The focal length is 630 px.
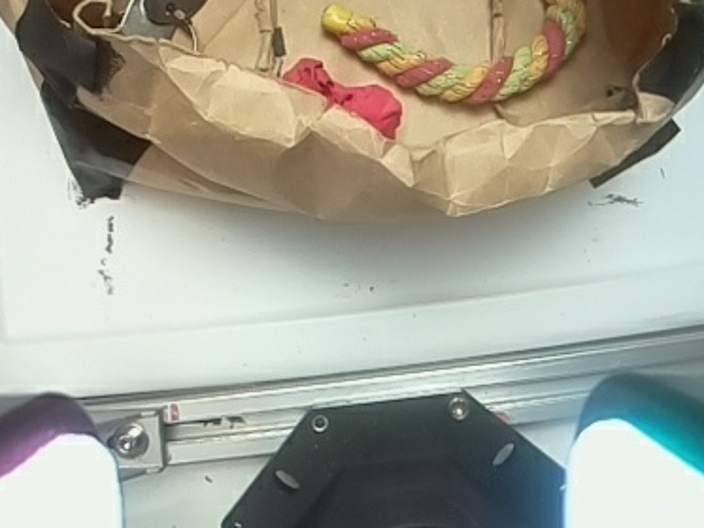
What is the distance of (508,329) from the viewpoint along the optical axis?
288 mm

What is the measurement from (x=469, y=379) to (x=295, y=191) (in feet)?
0.44

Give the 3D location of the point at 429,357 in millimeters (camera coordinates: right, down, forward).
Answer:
(35, 42, 287)

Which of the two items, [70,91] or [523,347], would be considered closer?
[70,91]

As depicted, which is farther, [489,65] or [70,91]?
[489,65]

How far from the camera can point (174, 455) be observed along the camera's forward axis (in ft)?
0.93

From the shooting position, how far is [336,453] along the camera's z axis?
0.887ft

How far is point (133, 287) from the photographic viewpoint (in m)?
0.28

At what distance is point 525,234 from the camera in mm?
287

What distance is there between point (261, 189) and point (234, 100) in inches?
1.35

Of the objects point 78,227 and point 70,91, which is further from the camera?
point 78,227

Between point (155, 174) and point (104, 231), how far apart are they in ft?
0.20

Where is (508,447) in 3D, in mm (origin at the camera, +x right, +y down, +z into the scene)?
(66, 78, 271)

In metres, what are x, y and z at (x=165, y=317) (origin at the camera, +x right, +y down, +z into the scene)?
(-0.085, 0.025, 0.284)

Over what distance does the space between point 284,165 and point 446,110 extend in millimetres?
128

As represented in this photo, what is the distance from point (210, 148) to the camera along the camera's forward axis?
183 mm

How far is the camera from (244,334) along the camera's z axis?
0.934ft

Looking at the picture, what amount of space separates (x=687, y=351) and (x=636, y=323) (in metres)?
0.03

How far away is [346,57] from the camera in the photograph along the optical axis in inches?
11.21

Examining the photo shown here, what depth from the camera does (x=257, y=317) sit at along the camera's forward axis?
0.934 feet

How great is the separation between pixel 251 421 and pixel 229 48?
17.2 centimetres
